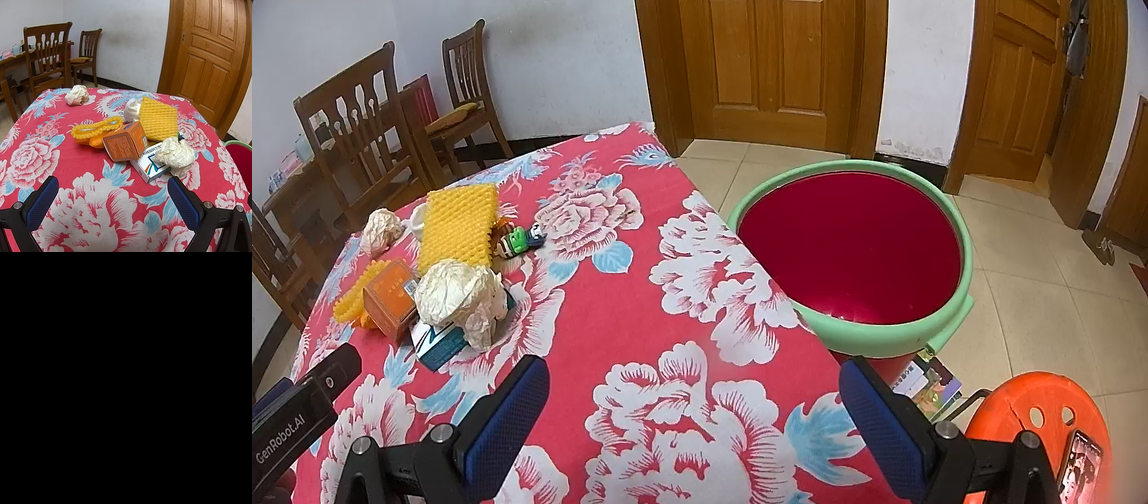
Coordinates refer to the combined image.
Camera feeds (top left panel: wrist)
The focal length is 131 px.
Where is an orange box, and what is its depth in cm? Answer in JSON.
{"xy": [124, 142], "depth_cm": 17.8}
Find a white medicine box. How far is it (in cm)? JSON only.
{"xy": [152, 166], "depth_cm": 18.9}
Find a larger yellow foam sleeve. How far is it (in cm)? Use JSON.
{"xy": [158, 118], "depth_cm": 23.2}
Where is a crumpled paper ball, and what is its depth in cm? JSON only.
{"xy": [76, 94], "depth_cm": 32.4}
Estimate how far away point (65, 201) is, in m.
0.16
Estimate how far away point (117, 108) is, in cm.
34.6
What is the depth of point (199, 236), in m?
0.04
